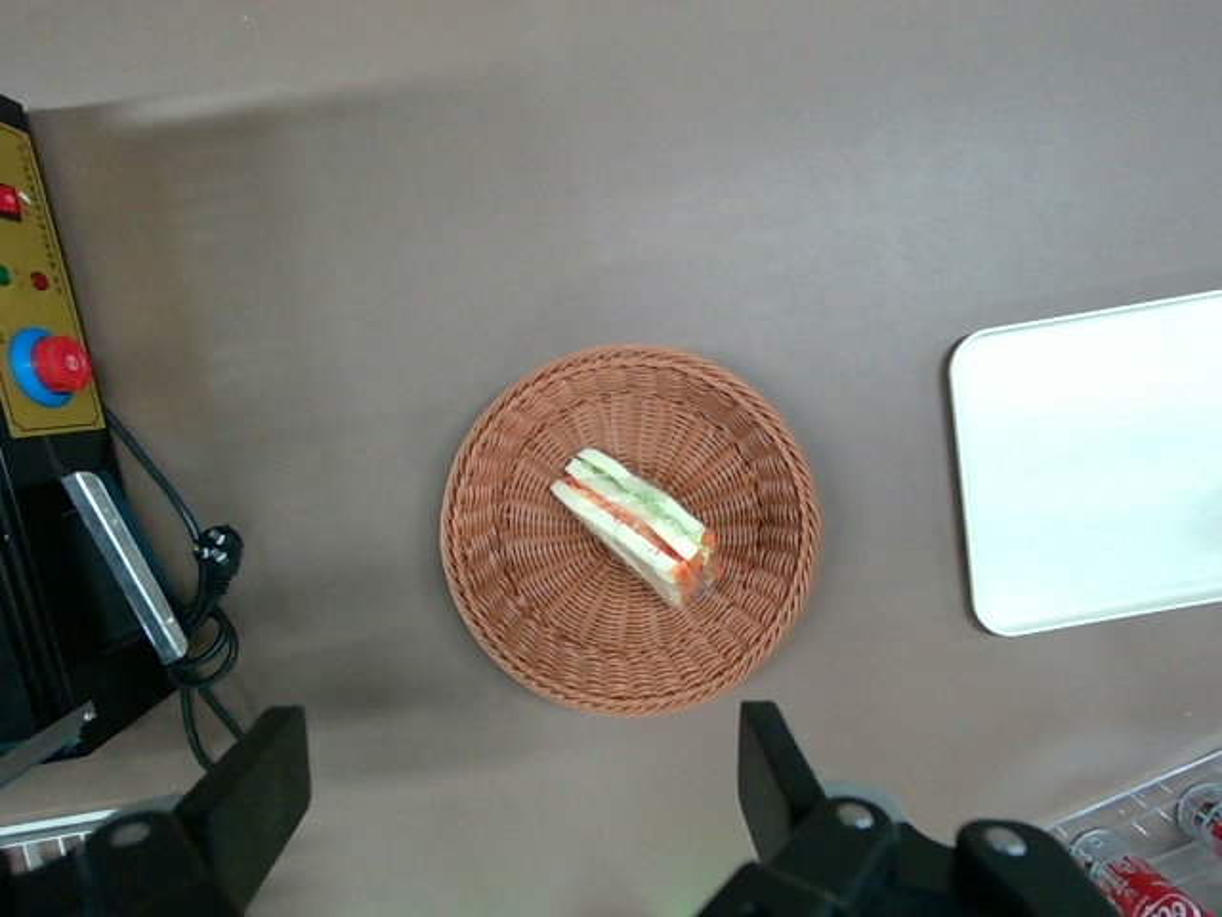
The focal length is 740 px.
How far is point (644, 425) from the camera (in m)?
0.605
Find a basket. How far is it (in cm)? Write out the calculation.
Position in the image: (508, 591)
Edge pixels: (441, 508), (817, 552)
Apparent size = sqrt((817 - 441)^2 + (552 - 508)^2) = 379 px
True size: about 29.3 cm
Depth = focal length * true size / apparent size = 740 * 29.3 / 379 = 57.2 cm
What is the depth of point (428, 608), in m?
0.637
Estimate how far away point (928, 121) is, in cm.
59.0
